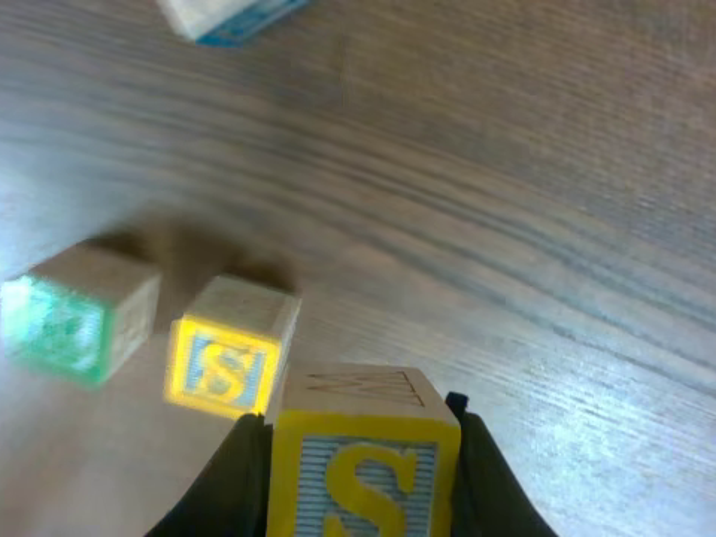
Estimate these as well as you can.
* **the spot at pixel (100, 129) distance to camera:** 5.7 inches
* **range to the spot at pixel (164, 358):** 7.0 inches
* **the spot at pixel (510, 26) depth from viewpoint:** 5.1 inches
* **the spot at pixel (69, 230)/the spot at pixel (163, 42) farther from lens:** the spot at pixel (69, 230)
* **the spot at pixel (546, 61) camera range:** 5.2 inches
